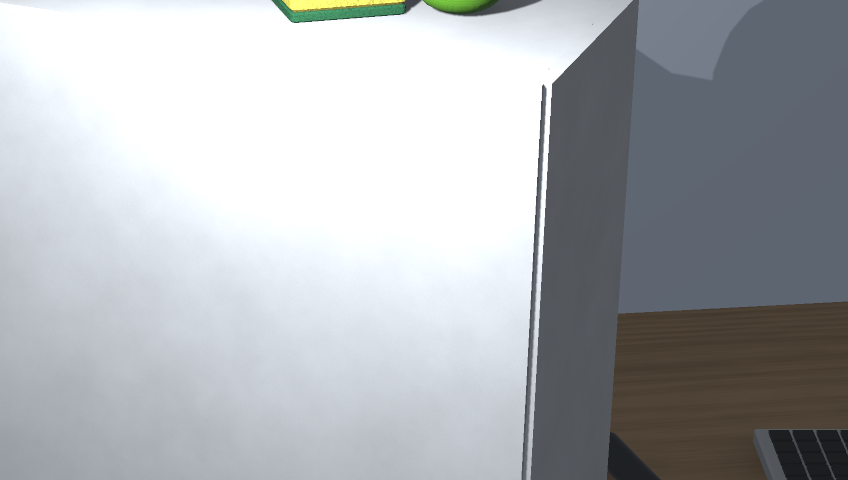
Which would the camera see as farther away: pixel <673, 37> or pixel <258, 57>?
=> pixel <673, 37>
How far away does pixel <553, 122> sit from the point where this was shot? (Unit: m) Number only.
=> 1.42
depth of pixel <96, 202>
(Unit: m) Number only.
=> 1.53
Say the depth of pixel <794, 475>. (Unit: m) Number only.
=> 1.98
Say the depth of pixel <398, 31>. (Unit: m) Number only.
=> 1.47
